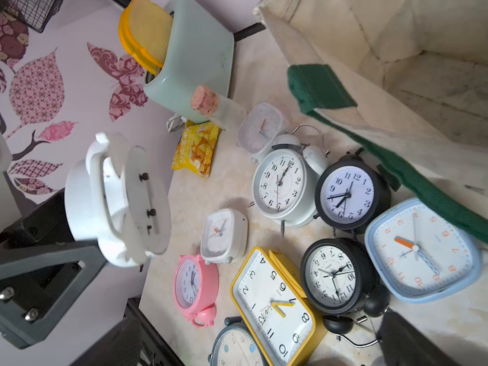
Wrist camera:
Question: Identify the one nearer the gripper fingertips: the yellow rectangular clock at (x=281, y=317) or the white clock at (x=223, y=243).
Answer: The yellow rectangular clock

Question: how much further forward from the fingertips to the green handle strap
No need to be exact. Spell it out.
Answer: Eleven centimetres

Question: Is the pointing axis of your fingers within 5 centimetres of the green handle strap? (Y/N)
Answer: N

